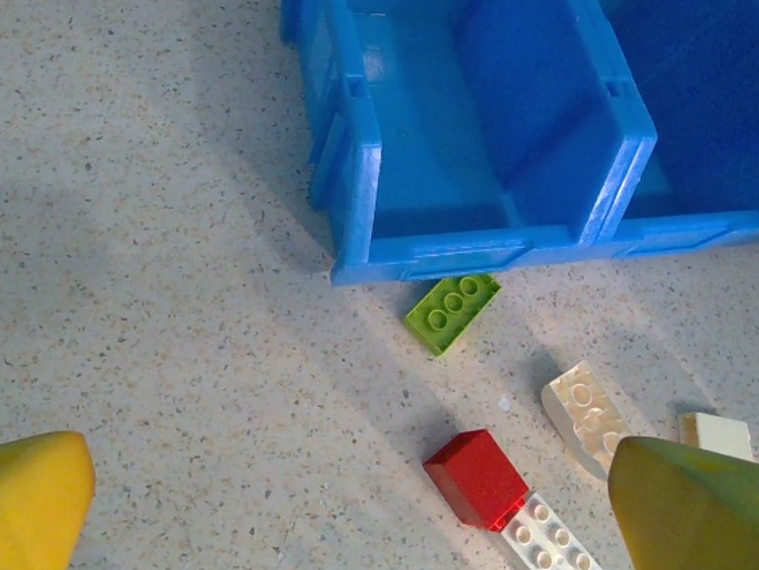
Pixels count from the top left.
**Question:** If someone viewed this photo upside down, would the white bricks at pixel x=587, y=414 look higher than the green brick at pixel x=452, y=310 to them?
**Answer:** Yes.

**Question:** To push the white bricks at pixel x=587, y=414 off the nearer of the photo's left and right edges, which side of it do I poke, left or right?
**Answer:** Left.

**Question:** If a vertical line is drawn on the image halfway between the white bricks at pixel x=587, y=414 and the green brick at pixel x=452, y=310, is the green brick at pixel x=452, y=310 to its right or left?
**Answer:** Left.

